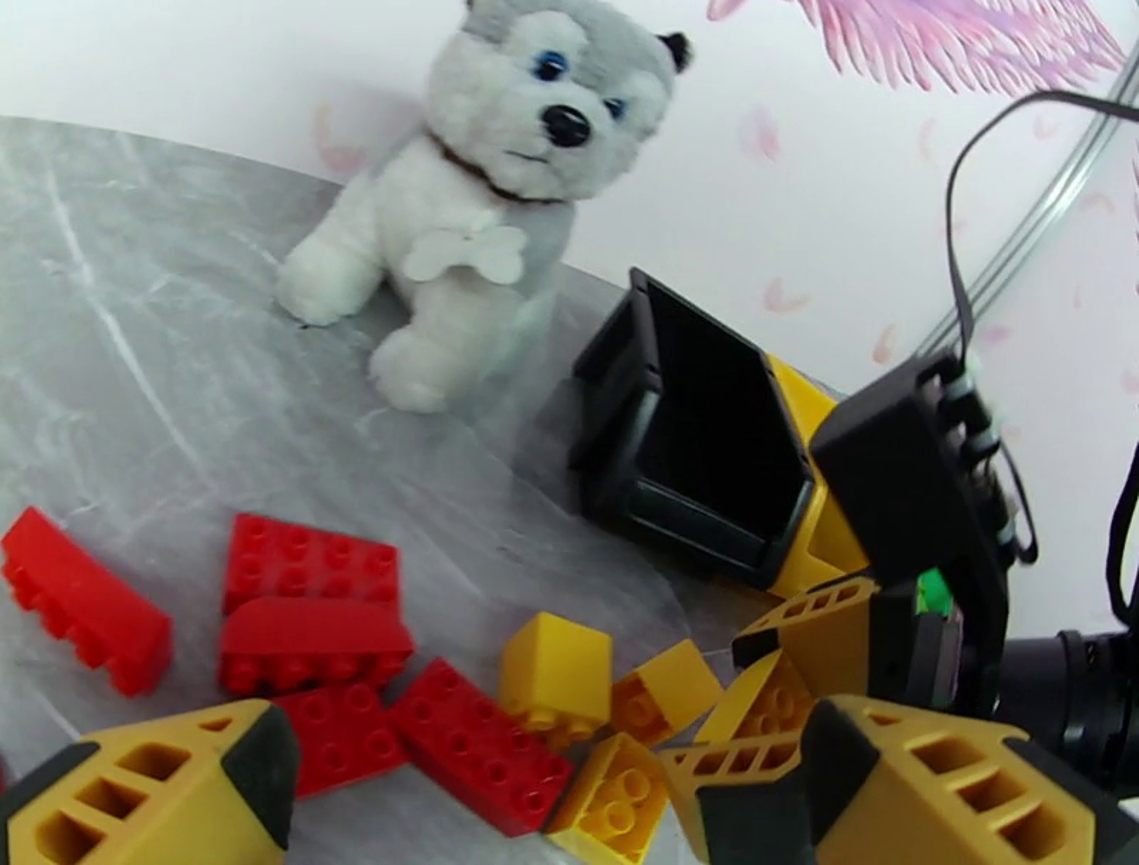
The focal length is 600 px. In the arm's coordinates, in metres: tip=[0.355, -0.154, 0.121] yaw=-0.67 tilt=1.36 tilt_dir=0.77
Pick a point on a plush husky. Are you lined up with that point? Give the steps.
Plush husky: pixel (547, 91)
Spot straight below the gripper: (376, 827)
Error right in the image ≈ -0.036 m, ignoring height (the point only appears right of the landing spot because of the viewpoint)
Error up in the image ≈ 0.209 m
Image right, in the arm's axes = (cos(yaw), sin(yaw)) = (cos(-0.67), sin(-0.67)) = (0.784, -0.621)
Image up, in the arm's axes = (-sin(yaw), cos(yaw)) = (0.621, 0.784)
Move = error right × image right + error up × image up = -0.036 × (0.784, -0.621) + 0.209 × (0.621, 0.784) = (0.102, 0.186) m
Target = tip + move = (0.355, -0.154) + (0.102, 0.186) = (0.457, 0.032) m
Length of the move = √(0.102² + 0.186²) = 0.212 m
Lined up (within 0.02 m)? 0.212 ≥ 0.02, so no
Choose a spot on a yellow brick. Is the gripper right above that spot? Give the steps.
Yellow brick: pixel (555, 670)
Spot straight below the gripper: (376, 827)
Error right in the image ≈ 0.049 m
Error up in the image ≈ 0.063 m
Image right, in the arm's axes = (cos(yaw), sin(yaw)) = (cos(-0.67), sin(-0.67)) = (0.784, -0.621)
Image up, in the arm's axes = (-sin(yaw), cos(yaw)) = (0.621, 0.784)
Move = error right × image right + error up × image up = 0.049 × (0.784, -0.621) + 0.063 × (0.621, 0.784) = (0.078, 0.019) m
Target = tip + move = (0.355, -0.154) + (0.078, 0.019) = (0.433, -0.135) m
Length of the move = √(0.078² + 0.019²) = 0.080 m
Lined up (within 0.02 m)? 0.080 ≥ 0.02, so no
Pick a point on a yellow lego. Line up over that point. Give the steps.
Yellow lego: pixel (674, 686)
Spot straight below the gripper: (376, 827)
Error right in the image ≈ 0.104 m
Error up in the image ≈ 0.067 m
Image right, in the arm's axes = (cos(yaw), sin(yaw)) = (cos(-0.67), sin(-0.67)) = (0.784, -0.621)
Image up, in the arm's axes = (-sin(yaw), cos(yaw)) = (0.621, 0.784)
Move = error right × image right + error up × image up = 0.104 × (0.784, -0.621) + 0.067 × (0.621, 0.784) = (0.123, -0.012) m
Target = tip + move = (0.355, -0.154) + (0.123, -0.012) = (0.478, -0.166) m
Length of the move = √(0.123² + (-0.012)²) = 0.124 m
Lined up to begin with (within 0.02 m)? 0.124 ≥ 0.02, so no
